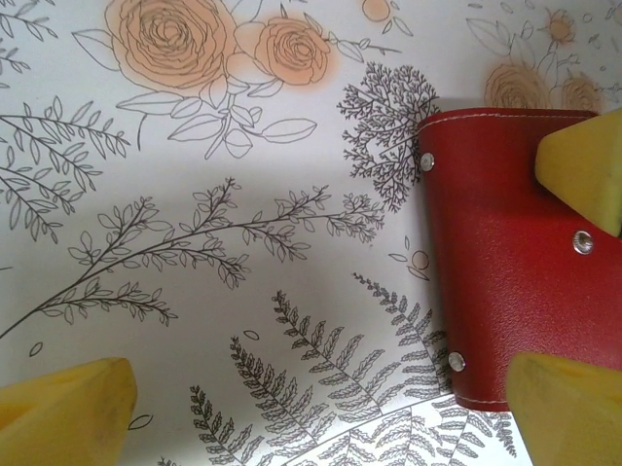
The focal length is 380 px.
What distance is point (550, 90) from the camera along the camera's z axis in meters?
0.178

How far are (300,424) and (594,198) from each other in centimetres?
11.1

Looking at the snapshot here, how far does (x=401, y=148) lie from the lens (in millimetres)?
147

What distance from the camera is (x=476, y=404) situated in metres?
0.127

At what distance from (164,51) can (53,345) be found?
9.5 cm

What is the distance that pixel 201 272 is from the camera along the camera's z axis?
118 millimetres

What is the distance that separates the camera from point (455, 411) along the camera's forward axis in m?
0.140

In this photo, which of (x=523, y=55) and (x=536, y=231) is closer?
(x=536, y=231)

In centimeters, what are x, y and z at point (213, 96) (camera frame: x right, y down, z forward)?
(-3.2, -4.5, 12.6)

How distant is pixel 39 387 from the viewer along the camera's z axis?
75 millimetres

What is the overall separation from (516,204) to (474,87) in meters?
0.061

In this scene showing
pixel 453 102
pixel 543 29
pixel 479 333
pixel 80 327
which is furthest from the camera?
pixel 543 29

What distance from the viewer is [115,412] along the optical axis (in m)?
0.086

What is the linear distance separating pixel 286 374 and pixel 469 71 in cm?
14.5

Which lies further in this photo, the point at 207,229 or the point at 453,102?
the point at 453,102

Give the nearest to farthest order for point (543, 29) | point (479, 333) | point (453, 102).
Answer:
point (479, 333), point (453, 102), point (543, 29)

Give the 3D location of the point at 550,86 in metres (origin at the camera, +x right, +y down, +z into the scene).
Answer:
(0.114, -0.070, 0.178)

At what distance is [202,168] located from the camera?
122 millimetres

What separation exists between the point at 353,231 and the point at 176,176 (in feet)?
0.205

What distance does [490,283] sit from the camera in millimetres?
130

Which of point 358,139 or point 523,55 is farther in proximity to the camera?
point 523,55

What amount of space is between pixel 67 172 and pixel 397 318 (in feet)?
0.382

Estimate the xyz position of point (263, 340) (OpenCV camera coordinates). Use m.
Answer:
(-0.015, 0.034, 0.121)
